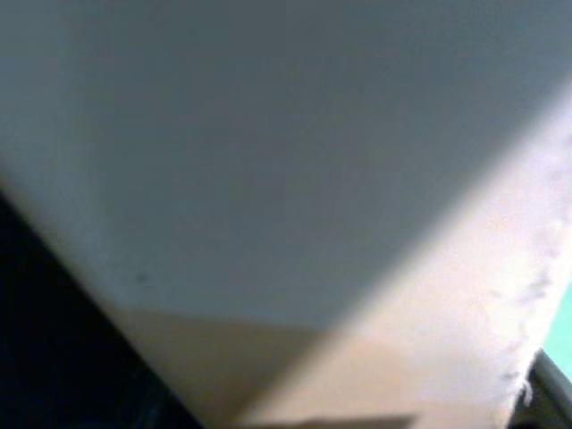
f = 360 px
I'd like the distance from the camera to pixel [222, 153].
The estimated depth of pixel [222, 153] from the camera is 6.1 centimetres.
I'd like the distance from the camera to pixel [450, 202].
The estimated depth of pixel [450, 202] from the camera is 6.7 centimetres.
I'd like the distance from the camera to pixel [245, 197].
The estimated depth of pixel [245, 197] from the camera is 6.3 centimetres.
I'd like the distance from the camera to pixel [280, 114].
The estimated depth of pixel [280, 114] from the camera is 5.9 centimetres.
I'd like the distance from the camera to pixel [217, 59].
The estimated depth of pixel [217, 59] from the camera is 6.7 centimetres.
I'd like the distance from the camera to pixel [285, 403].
The estimated depth of pixel [285, 403] from the camera is 8.5 centimetres.
